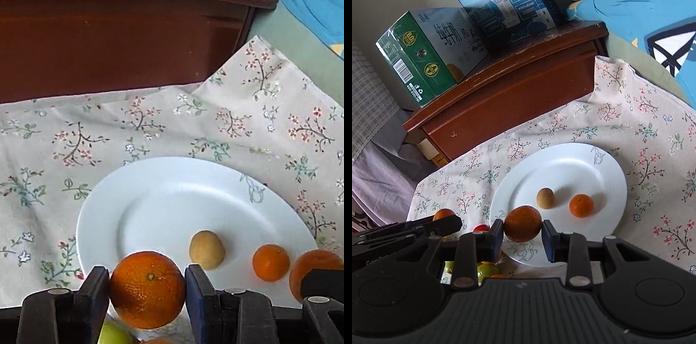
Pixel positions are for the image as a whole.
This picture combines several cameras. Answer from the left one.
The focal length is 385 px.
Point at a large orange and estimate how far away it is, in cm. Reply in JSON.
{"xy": [148, 289], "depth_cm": 13.9}
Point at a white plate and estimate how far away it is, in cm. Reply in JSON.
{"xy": [175, 198], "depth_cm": 34.1}
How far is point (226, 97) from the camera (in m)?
0.483
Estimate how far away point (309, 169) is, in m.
0.423
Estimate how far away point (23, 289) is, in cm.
24.3
